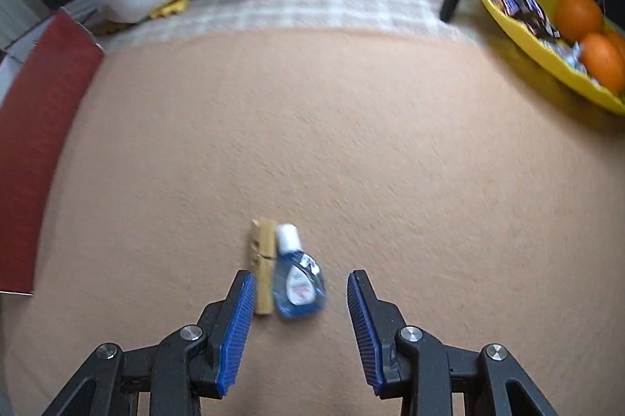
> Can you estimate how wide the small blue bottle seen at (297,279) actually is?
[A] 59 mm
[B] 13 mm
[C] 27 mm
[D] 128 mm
[C]
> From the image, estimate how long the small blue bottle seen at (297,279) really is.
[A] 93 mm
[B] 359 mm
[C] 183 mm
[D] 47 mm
[D]
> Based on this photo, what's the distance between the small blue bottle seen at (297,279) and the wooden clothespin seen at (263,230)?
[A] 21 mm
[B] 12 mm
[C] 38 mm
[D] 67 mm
[C]
